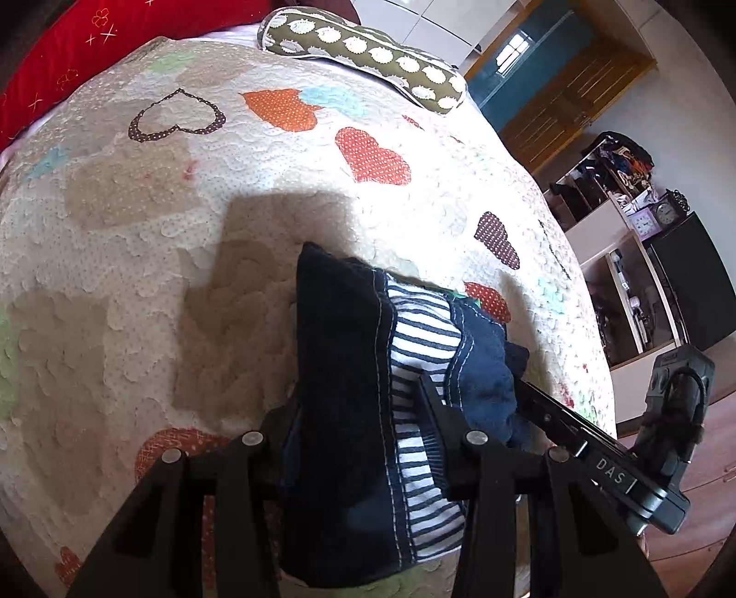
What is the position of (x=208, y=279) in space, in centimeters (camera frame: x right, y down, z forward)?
(-8.9, -1.2, 14.1)

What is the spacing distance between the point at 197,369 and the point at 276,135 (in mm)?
213

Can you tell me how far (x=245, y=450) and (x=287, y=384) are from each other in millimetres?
71

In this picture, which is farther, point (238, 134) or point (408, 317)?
point (238, 134)

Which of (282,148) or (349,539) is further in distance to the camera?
(282,148)

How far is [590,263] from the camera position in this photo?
124.5cm

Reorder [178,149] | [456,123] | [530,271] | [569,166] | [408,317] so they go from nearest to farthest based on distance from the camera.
[408,317], [178,149], [530,271], [456,123], [569,166]

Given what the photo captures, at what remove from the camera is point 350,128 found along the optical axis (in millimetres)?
271

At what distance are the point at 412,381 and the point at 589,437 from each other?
0.107 m

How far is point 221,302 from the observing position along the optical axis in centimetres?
13.9

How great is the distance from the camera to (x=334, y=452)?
8.7 centimetres

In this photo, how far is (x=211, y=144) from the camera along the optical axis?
18.6cm

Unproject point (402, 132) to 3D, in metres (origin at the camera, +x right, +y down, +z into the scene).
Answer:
(0.045, -0.215, 0.319)

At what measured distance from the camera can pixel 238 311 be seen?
141 mm

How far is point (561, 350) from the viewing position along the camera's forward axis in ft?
0.885

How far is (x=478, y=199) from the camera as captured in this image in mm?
330

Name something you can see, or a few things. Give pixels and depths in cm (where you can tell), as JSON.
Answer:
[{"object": "heart-patterned quilt", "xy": [161, 221], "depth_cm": 14.0}, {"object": "long red bolster", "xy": [60, 60]}, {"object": "dark cabinet", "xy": [691, 286]}, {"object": "green spotted pillow", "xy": [364, 55]}, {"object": "folded dark navy pants", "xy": [341, 368], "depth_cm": 10.3}]

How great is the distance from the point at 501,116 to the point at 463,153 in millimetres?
3078
